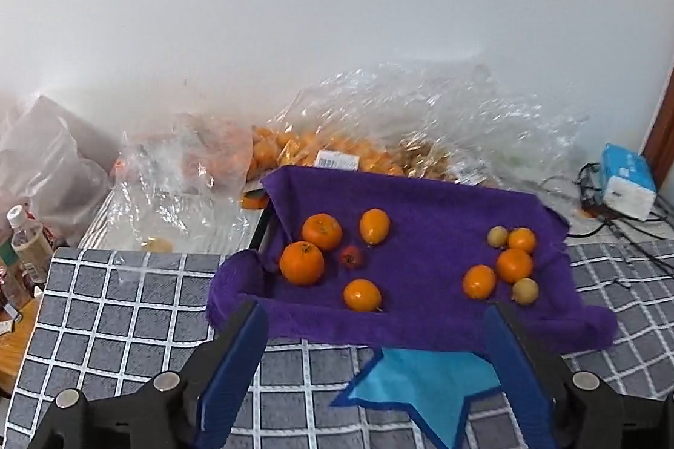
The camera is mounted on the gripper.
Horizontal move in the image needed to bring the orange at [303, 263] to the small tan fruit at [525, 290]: right.
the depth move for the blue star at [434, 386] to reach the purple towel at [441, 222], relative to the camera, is farther
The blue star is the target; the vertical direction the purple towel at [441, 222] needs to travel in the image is down.
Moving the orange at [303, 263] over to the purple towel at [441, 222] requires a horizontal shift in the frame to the right.
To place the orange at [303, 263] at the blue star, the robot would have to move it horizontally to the right in the image.
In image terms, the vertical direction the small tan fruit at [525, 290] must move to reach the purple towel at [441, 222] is up.
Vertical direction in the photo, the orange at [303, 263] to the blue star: down.
